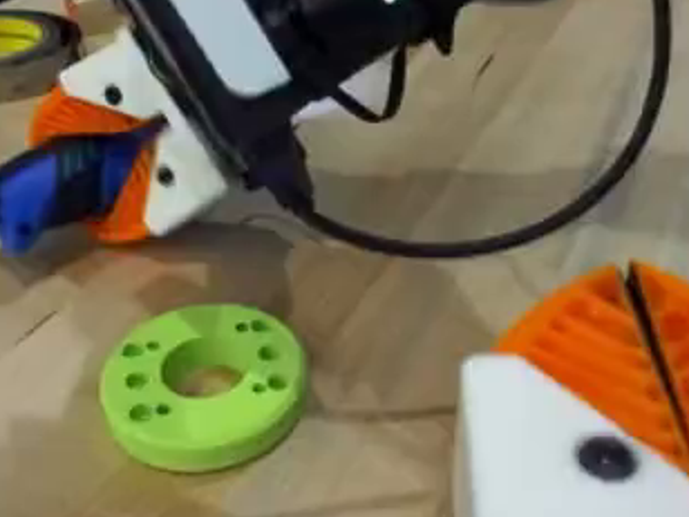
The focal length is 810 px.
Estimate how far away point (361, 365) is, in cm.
39.4
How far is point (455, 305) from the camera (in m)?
0.43
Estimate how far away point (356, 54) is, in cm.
39.9
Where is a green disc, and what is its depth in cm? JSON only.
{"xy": [191, 435], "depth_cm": 33.1}
